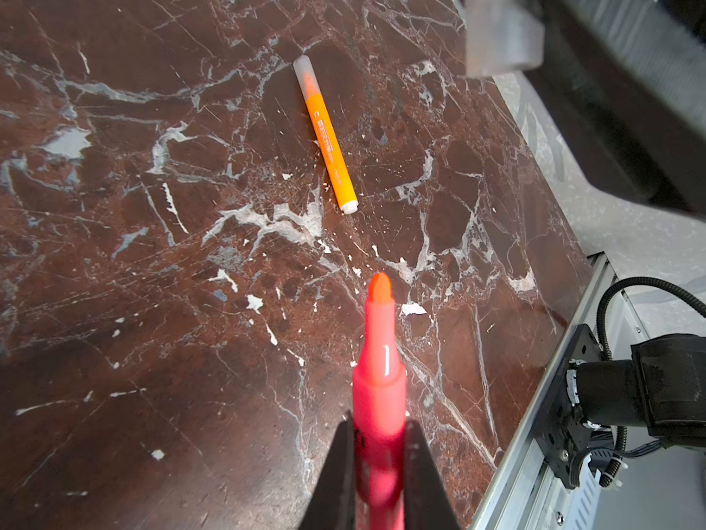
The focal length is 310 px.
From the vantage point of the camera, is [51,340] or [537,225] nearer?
[51,340]

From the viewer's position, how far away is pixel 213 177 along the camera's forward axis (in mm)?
215

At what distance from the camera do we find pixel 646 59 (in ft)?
0.162

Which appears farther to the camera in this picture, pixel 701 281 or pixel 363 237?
pixel 701 281

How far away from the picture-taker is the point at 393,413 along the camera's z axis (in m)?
0.074

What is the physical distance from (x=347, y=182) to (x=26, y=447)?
218mm

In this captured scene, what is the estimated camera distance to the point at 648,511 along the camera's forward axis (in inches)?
14.43

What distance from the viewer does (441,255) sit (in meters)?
0.310

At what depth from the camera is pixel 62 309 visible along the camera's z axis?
161 mm

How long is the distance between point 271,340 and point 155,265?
0.249 feet

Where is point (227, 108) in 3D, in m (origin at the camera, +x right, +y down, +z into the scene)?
(-0.090, -0.107, 0.236)

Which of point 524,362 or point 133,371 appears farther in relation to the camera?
point 524,362

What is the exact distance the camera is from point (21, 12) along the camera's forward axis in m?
0.188

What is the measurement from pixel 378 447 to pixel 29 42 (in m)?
0.263

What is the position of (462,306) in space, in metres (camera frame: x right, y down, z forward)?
(0.111, 0.039, 0.305)

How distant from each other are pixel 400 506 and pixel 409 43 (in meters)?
0.463

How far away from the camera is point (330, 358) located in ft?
0.720
